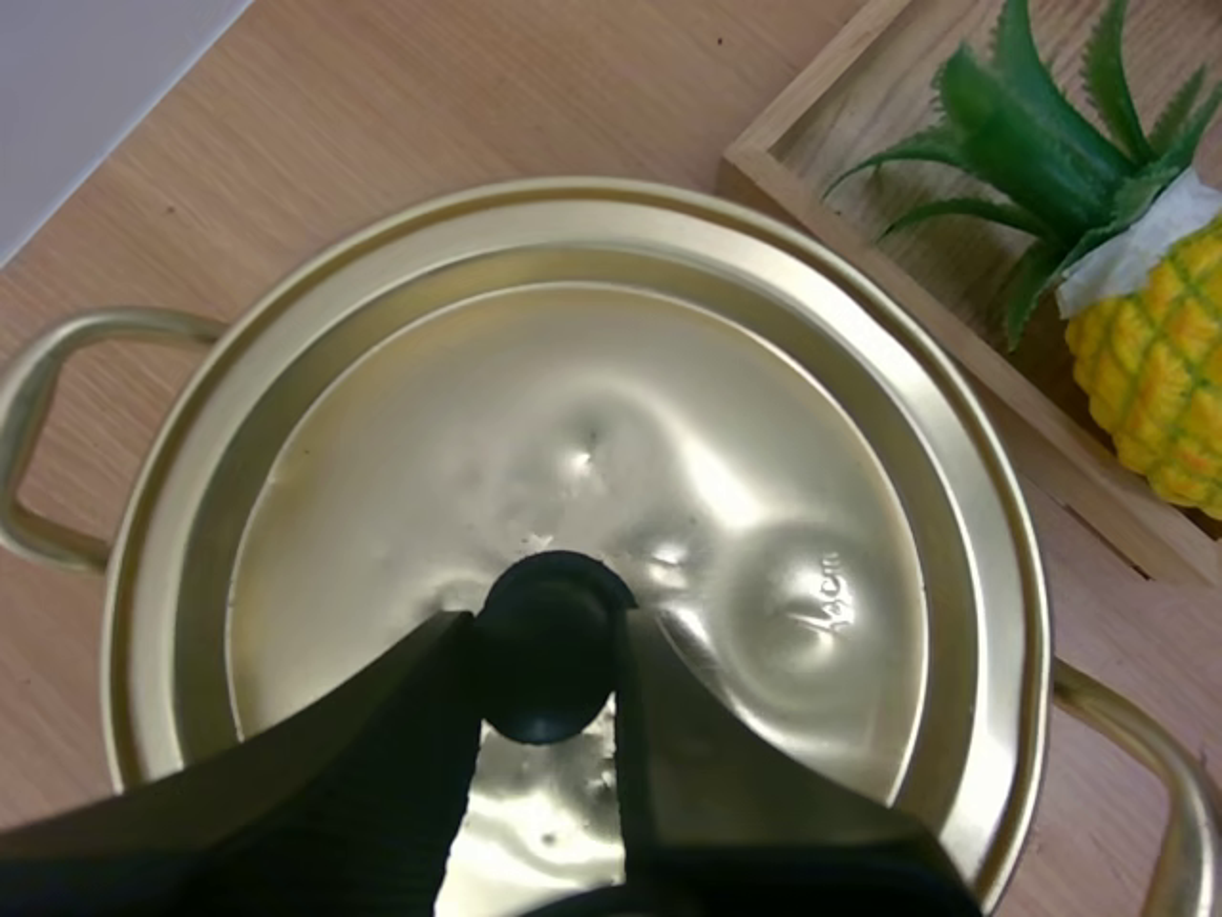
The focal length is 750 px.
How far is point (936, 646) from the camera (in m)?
0.133
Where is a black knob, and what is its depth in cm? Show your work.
Pixel: (550, 640)
Edge pixels: (521, 741), (569, 550)
Apparent span = sqrt((569 - 521)**2 + (741 - 550)**2) = 197 px
Real span ~ 3.3 cm
Depth = focal length * real span / apparent span = 750 * 3.3 / 197 = 12.6 cm
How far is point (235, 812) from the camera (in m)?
0.062
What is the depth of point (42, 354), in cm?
13.0
